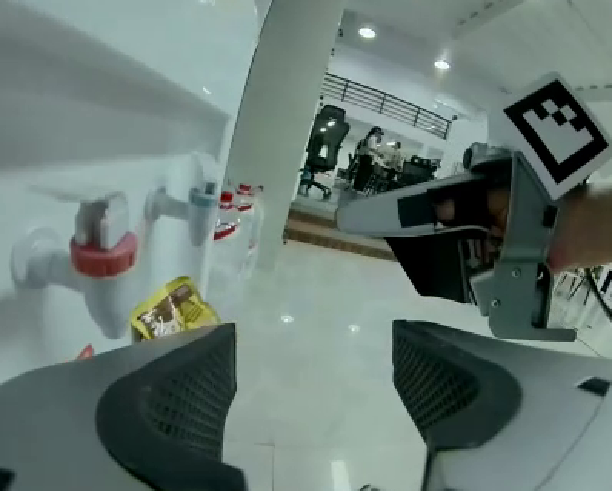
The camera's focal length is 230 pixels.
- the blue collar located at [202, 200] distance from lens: 6.8 in
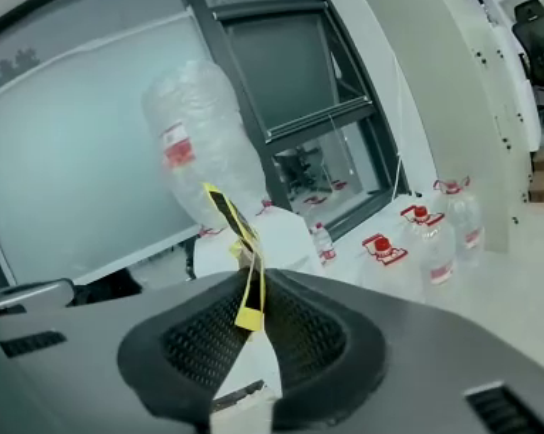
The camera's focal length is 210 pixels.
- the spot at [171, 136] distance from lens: 19.1 in
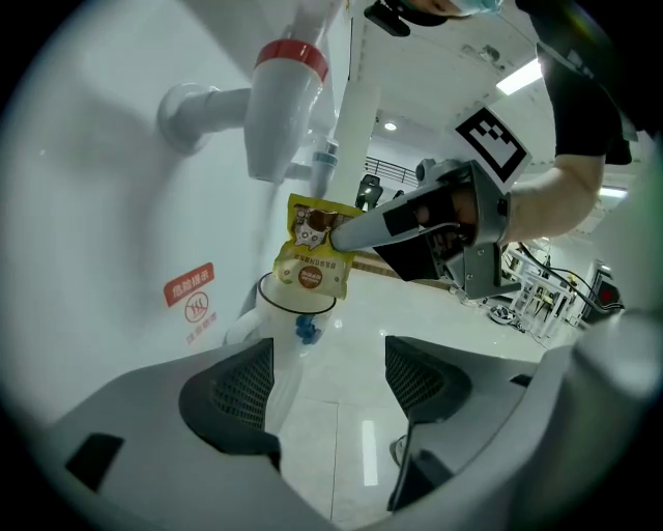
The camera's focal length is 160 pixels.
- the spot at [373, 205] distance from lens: 114.8 in
